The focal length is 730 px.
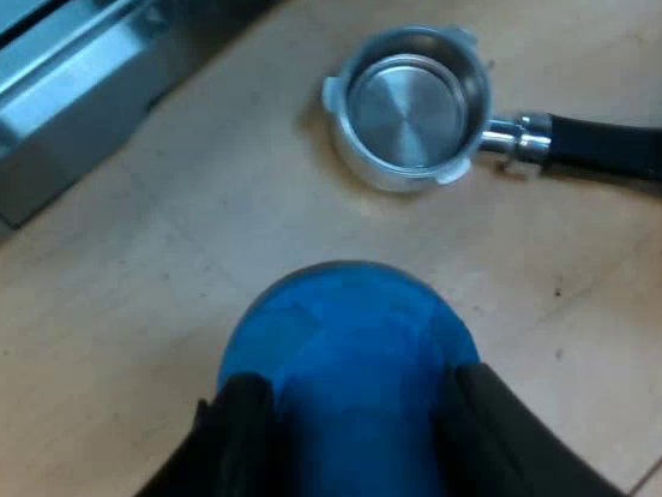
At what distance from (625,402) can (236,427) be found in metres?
0.26

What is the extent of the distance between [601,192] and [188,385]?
19.9 cm

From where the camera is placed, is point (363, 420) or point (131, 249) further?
point (131, 249)

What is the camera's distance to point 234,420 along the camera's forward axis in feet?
0.32

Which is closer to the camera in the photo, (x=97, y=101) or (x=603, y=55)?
(x=97, y=101)

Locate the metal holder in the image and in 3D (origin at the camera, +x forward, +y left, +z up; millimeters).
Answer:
[413, 106], at (303, -34, 59)

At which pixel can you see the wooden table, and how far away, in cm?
[95, 322], 28.4 cm

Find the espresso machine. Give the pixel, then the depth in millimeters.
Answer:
[47,94], 243 millimeters

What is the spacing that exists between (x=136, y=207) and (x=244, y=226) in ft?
0.14

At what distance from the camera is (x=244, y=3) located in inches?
10.80

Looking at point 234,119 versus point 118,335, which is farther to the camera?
point 234,119

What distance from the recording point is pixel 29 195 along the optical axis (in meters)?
0.26

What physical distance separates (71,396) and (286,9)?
18.5 centimetres

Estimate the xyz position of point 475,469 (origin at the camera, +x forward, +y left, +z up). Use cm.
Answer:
(9.4, -1.9, -2.9)

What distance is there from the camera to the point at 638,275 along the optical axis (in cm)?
32.3

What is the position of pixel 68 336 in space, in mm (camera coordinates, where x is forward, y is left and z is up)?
(282, 101, -34)

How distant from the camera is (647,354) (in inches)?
12.46

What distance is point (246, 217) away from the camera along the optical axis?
30.2 centimetres

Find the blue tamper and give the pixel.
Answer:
(347,322)

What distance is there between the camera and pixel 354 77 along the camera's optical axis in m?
0.29

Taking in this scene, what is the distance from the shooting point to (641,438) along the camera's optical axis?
0.31 metres
